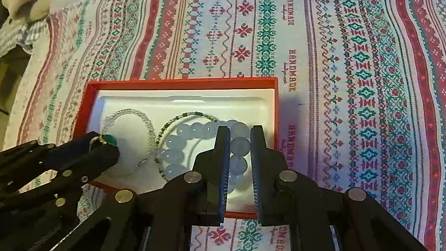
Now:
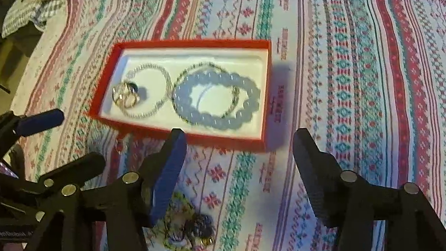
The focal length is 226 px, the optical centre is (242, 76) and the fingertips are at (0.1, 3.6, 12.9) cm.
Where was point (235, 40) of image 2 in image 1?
[230, 77]
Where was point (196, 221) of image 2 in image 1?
out of view
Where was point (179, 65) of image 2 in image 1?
[163, 110]
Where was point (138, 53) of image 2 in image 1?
[114, 94]
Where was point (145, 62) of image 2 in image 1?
[123, 106]
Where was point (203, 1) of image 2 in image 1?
[189, 20]
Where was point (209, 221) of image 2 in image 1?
out of view
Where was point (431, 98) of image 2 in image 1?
out of view
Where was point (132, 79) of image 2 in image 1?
[110, 127]
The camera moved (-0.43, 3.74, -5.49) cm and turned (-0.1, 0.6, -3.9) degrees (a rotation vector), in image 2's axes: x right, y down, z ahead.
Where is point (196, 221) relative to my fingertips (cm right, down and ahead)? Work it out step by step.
In image 1: out of view, so can't triangulate
Depth by eye ≈ 19.5 cm
Right of the camera ≈ -4.8 cm
Down from the camera ≈ 14.9 cm
From the fingertips = (right, down, depth) − fingertips = (-4.8, 14.9, 19.5) − (0.1, 3.6, 12.9) = (-4.9, 11.3, 6.6) cm
Between the fingers? no
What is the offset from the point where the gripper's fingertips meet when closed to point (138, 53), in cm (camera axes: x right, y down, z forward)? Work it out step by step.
In image 1: (114, 94)
Lens distortion: too large to triangulate
Depth by eye ≈ 25.3 cm
Right of the camera ≈ -12.7 cm
Down from the camera ≈ -2.9 cm
From the fingertips = (right, down, depth) − fingertips = (-12.7, -2.9, 25.3) − (0.1, 3.6, 12.9) = (-12.8, -6.5, 12.4) cm
Between the fingers? no
